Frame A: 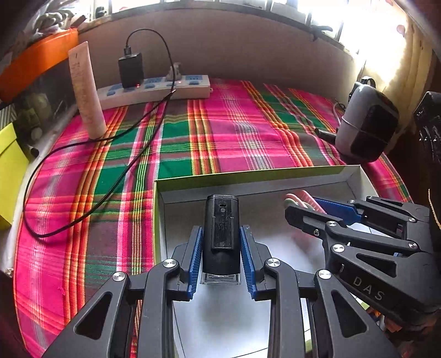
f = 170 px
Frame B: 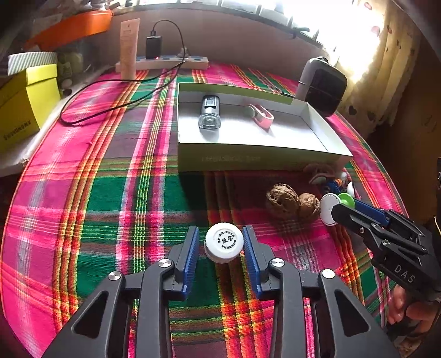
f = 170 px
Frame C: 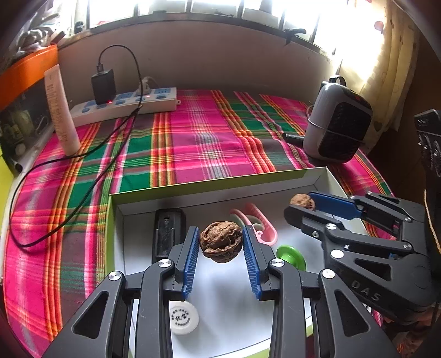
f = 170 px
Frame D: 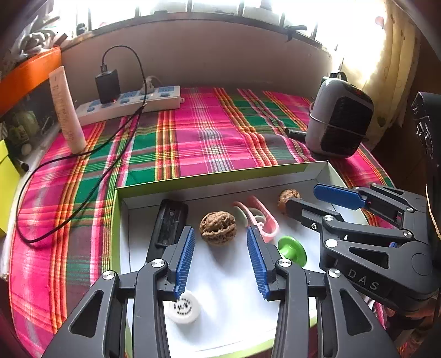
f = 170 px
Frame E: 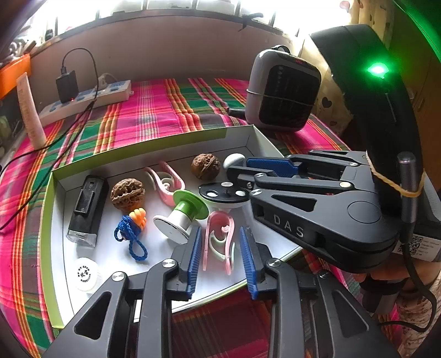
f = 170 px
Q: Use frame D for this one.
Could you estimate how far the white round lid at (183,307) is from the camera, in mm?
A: 93
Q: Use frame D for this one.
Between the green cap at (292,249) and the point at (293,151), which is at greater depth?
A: point at (293,151)
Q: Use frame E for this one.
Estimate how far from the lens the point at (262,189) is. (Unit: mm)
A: 103
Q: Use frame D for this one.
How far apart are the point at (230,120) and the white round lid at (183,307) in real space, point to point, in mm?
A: 279
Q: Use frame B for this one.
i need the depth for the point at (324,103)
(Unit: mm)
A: 303
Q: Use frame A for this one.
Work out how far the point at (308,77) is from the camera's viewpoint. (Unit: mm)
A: 413
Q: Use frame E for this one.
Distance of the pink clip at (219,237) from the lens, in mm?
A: 127
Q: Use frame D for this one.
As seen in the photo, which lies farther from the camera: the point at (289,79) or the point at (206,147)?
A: point at (289,79)
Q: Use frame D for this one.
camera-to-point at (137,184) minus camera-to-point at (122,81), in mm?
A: -204
